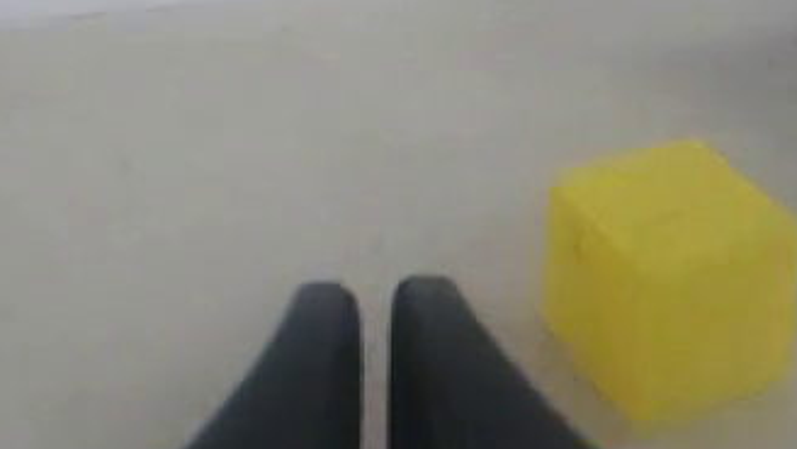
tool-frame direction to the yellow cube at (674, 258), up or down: Down
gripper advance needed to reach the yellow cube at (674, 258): 0.22 m
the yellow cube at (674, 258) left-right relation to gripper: Right
